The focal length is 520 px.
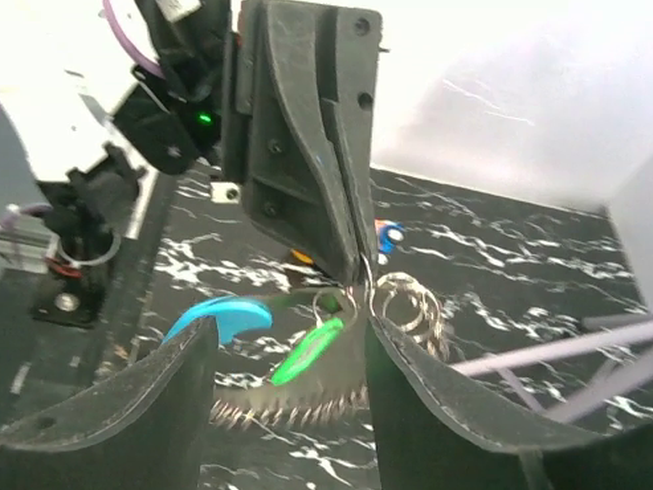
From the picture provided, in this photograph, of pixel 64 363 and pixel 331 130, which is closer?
pixel 331 130

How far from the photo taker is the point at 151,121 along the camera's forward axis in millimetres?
338

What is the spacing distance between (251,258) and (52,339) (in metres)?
0.242

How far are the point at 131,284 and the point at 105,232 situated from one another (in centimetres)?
7.4

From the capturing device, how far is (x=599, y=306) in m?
0.769

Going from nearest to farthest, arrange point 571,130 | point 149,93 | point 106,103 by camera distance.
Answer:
point 149,93, point 106,103, point 571,130

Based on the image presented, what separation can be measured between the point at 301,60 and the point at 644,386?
0.699 meters

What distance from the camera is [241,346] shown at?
0.569 m

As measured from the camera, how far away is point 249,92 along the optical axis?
23.1 centimetres

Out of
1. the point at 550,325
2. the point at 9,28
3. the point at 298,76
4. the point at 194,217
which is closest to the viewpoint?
the point at 298,76

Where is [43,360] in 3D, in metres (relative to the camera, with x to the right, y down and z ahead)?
(-0.284, 0.116, 0.499)

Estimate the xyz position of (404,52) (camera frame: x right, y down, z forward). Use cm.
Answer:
(10.6, -26.3, 72.1)

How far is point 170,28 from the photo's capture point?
0.950 ft

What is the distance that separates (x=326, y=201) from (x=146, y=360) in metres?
0.114

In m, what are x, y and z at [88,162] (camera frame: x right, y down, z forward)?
(-0.219, -0.076, 0.466)

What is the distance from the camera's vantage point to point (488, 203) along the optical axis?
2.753 ft

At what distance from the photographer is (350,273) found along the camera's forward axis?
0.192 meters

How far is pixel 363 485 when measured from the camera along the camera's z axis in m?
0.516

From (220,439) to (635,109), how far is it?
2.415 feet

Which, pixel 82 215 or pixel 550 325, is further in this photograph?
pixel 550 325

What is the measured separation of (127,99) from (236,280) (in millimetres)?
315

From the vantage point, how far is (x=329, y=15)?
0.741ft
